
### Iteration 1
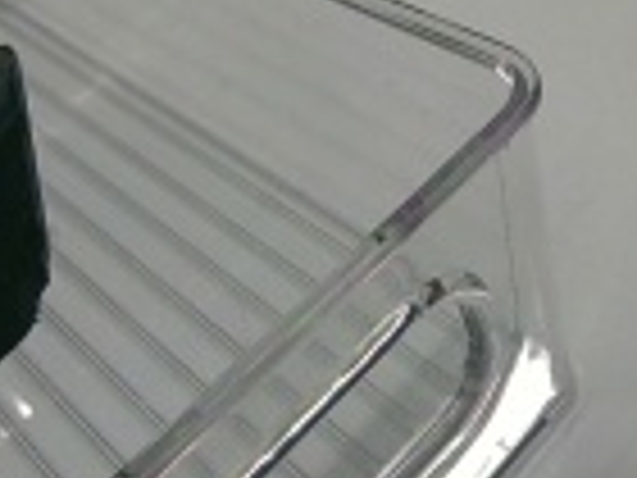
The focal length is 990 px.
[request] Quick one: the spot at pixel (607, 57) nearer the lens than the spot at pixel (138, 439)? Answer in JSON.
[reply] {"estimate": false}
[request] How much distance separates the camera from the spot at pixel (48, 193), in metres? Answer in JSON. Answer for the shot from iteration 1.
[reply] {"estimate_m": 0.252}

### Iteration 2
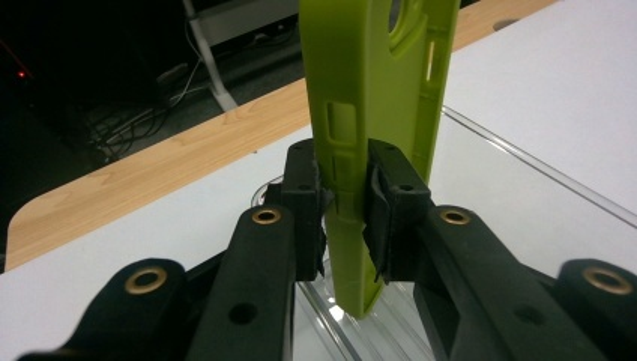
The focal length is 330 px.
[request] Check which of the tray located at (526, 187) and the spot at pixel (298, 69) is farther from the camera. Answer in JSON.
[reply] {"estimate": "spot at pixel (298, 69)"}

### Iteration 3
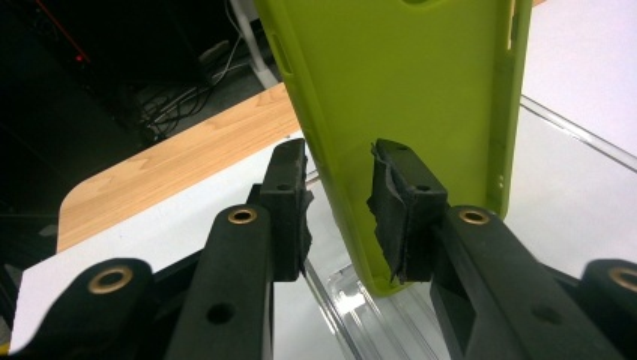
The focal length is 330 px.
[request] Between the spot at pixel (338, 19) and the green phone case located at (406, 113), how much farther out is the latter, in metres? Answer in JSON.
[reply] {"estimate_m": 0.023}
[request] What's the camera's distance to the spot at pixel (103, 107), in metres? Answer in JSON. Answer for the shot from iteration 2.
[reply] {"estimate_m": 1.500}
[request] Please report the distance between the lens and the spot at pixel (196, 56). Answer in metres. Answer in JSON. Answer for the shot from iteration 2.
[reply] {"estimate_m": 1.601}

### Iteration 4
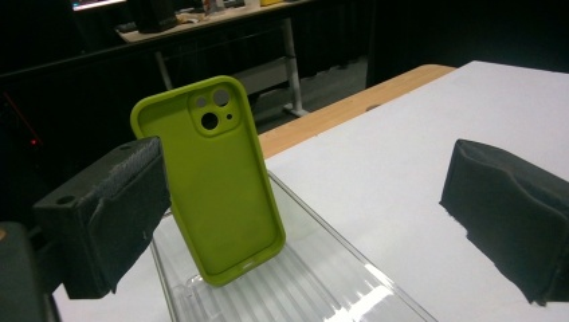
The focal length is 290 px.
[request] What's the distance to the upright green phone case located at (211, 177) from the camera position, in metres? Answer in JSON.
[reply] {"estimate_m": 0.211}
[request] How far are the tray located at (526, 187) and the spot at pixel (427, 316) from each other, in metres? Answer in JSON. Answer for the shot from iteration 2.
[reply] {"estimate_m": 0.164}
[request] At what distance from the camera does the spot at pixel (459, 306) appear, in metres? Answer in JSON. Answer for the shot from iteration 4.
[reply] {"estimate_m": 0.197}
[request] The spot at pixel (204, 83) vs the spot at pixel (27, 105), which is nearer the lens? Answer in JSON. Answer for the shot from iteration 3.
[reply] {"estimate": "spot at pixel (27, 105)"}
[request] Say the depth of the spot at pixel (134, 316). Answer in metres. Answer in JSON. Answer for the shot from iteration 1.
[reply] {"estimate_m": 0.216}
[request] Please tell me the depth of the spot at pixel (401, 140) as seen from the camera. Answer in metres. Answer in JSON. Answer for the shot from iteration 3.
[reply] {"estimate_m": 0.106}
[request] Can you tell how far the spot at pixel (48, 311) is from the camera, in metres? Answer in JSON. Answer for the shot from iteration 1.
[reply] {"estimate_m": 0.225}
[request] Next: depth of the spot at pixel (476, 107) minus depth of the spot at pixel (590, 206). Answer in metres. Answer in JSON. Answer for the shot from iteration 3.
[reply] {"estimate_m": -0.043}
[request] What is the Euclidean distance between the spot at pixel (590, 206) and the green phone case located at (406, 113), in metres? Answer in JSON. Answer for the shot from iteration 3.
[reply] {"estimate_m": 0.128}
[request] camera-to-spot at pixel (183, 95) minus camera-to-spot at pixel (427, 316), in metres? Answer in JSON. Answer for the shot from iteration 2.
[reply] {"estimate_m": 1.510}
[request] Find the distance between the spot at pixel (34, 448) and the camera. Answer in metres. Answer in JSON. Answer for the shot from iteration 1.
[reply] {"estimate_m": 0.202}
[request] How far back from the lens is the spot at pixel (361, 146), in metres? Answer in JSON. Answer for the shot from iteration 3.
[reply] {"estimate_m": 0.102}
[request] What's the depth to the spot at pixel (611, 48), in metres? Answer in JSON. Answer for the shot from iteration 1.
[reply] {"estimate_m": 0.229}
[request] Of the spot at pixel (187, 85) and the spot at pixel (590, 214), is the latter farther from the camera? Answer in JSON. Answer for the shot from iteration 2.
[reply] {"estimate": false}
